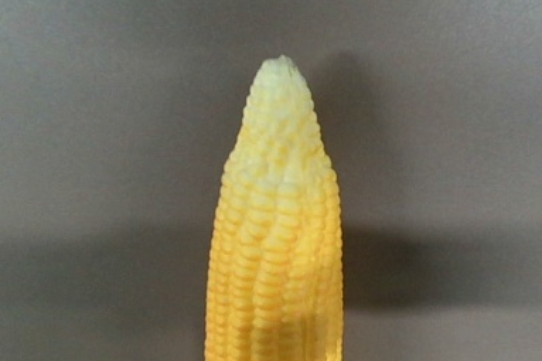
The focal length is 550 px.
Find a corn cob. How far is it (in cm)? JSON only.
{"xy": [276, 281], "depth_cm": 15.9}
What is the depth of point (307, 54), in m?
0.18
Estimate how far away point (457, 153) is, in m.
0.19
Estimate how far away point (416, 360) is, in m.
0.22
